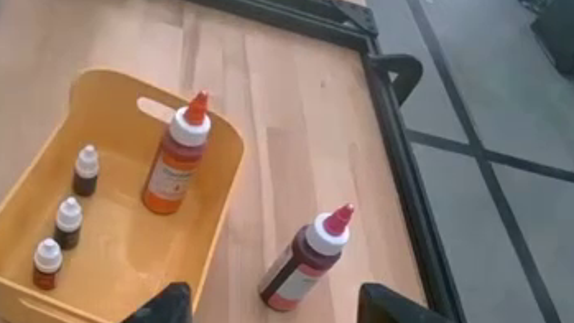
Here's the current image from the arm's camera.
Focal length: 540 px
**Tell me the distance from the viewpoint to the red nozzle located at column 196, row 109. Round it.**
38 centimetres

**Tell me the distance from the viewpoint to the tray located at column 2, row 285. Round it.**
30 centimetres

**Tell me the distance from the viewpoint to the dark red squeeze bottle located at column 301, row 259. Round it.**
38 centimetres

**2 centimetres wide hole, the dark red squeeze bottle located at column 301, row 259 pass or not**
No

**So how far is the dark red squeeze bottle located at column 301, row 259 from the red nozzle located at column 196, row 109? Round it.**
13 centimetres

